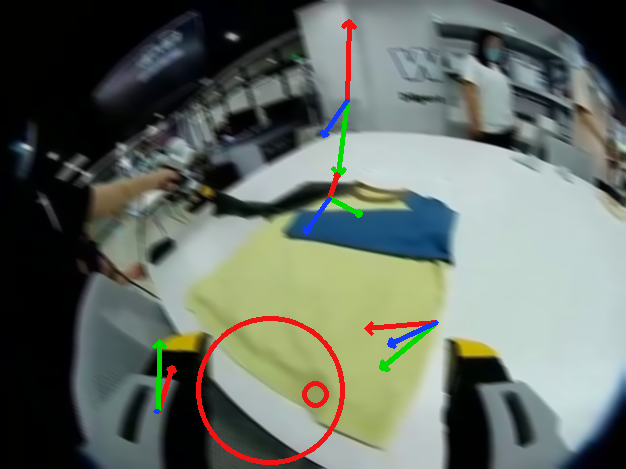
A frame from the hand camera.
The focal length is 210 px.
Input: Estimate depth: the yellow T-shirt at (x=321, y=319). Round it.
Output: Depth: 9 inches.
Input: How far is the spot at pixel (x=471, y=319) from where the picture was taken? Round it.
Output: Somewhere near 7 inches.
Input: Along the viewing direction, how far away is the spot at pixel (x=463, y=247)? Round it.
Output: Depth: 11 inches.
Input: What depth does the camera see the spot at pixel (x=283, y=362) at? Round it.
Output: About 8 inches from the camera.
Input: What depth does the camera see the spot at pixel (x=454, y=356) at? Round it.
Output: 3 inches from the camera.
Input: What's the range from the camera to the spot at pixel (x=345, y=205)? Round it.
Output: The depth is 17 inches.
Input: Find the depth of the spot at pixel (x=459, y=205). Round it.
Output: It's about 14 inches away.
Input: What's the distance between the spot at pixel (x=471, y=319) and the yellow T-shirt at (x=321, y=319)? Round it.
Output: It comes to 7 inches.
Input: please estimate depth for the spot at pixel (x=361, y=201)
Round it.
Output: The spot at pixel (x=361, y=201) sits about 17 inches away.
